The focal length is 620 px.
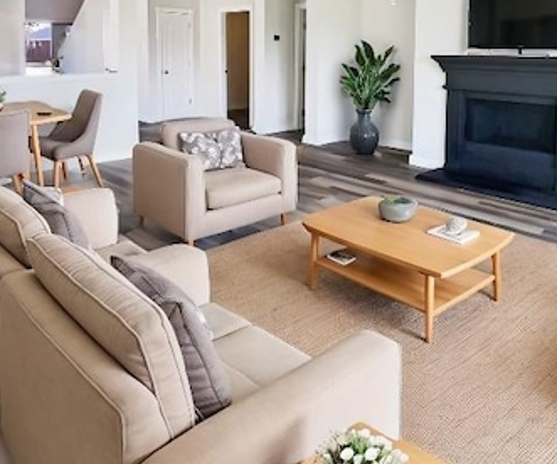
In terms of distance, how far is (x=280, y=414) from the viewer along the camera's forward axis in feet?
4.65

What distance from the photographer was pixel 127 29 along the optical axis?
24.0ft

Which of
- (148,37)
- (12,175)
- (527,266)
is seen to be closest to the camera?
(527,266)

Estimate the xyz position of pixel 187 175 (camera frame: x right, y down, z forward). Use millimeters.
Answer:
(-607, -382, 4203)

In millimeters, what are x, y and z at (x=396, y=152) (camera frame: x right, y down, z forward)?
(1623, -1097, 8365)

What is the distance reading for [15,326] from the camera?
1.81 meters

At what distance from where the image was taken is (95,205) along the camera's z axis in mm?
3327

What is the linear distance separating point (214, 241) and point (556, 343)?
2.60 meters

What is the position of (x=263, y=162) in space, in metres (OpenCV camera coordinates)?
(-0.11, -0.56, 4.96)

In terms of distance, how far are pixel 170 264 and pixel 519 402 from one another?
159 centimetres

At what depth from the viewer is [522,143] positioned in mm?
6203

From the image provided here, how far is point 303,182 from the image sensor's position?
665 cm

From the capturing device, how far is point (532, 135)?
20.0 feet

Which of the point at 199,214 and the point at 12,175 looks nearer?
the point at 199,214

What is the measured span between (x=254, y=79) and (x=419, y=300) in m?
7.10

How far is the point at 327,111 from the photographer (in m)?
8.93

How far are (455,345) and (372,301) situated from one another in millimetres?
648

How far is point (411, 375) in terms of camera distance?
9.23 feet

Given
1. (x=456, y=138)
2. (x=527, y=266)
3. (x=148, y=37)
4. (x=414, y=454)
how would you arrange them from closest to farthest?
(x=414, y=454)
(x=527, y=266)
(x=456, y=138)
(x=148, y=37)

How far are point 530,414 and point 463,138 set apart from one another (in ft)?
15.2

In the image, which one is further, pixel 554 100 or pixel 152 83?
pixel 152 83

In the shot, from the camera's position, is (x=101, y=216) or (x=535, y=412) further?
(x=101, y=216)

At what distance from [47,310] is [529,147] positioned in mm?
5583
